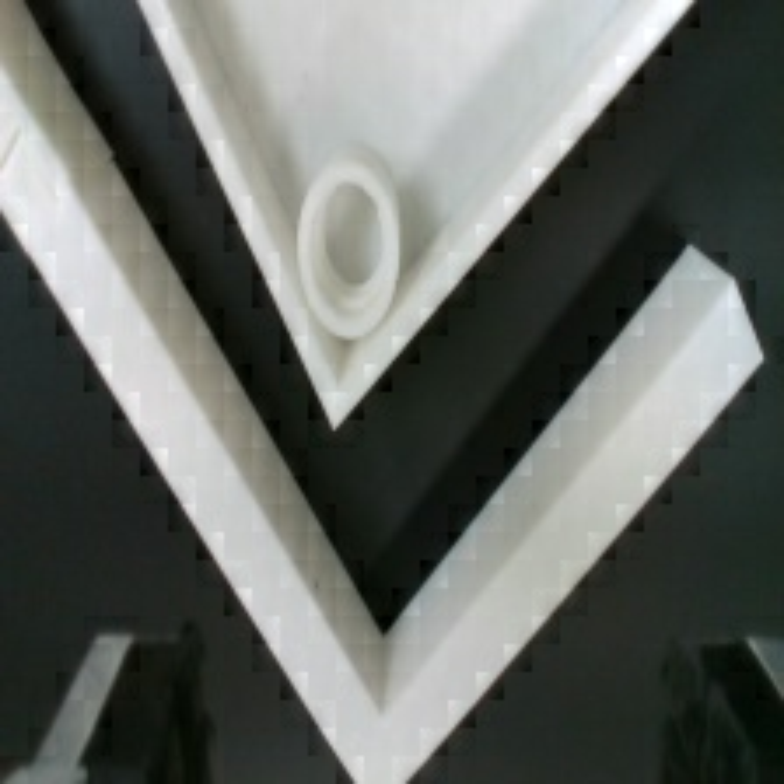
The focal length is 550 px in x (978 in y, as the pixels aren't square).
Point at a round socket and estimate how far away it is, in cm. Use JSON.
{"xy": [351, 246], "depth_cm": 20.1}
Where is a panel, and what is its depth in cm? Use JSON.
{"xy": [456, 106], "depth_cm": 19.1}
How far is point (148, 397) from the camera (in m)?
0.19
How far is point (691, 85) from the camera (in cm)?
19.3
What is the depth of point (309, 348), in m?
0.18
